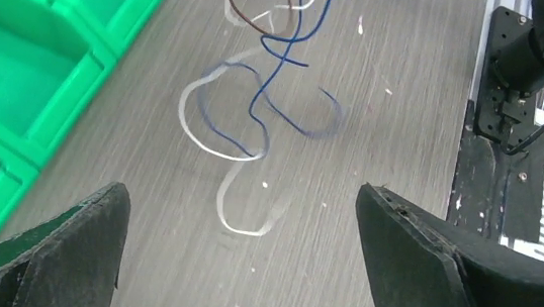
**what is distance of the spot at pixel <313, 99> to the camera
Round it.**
It's 47 cm away.

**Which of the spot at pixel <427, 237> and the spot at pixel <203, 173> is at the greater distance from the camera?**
The spot at pixel <203, 173>, by depth.

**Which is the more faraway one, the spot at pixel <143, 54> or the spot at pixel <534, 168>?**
It would be the spot at pixel <534, 168>.

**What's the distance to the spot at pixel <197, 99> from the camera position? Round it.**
I'd estimate 44 cm.

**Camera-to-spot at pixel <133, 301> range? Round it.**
Looks like 37 cm.

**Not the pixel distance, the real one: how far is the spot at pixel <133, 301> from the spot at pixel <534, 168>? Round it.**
I get 46 cm.

